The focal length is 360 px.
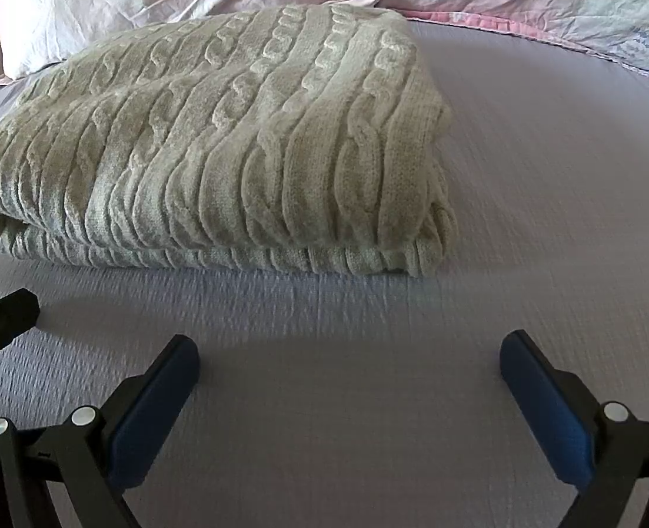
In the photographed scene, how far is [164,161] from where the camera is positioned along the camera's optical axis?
111 millimetres

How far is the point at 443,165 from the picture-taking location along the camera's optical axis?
0.544 feet

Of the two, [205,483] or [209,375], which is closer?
[205,483]

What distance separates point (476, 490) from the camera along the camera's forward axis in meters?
0.087

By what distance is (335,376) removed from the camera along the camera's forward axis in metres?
0.113

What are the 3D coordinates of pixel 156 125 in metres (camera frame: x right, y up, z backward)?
(-0.064, 0.050, -0.118)

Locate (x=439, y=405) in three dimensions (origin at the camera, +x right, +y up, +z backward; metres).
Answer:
(0.035, -0.045, -0.105)

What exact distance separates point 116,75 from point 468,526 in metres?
0.234

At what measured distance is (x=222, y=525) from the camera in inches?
3.41

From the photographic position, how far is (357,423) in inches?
4.10

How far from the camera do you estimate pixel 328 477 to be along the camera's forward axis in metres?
0.095

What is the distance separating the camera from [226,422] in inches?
4.18

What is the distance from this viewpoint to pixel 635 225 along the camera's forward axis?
0.448 feet

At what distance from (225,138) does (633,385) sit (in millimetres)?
172

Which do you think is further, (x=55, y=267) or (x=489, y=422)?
(x=55, y=267)

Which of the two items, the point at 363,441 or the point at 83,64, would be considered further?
the point at 83,64

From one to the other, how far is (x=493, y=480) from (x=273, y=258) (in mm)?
105

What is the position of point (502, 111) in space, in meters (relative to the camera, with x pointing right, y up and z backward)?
(0.109, 0.093, -0.191)

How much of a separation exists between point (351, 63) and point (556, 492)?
0.562 ft

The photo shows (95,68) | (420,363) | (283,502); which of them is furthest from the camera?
(95,68)

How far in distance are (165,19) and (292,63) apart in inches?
11.81

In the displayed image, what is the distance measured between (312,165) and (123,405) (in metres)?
0.082

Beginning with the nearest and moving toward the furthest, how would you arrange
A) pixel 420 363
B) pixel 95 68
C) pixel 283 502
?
pixel 283 502 → pixel 420 363 → pixel 95 68
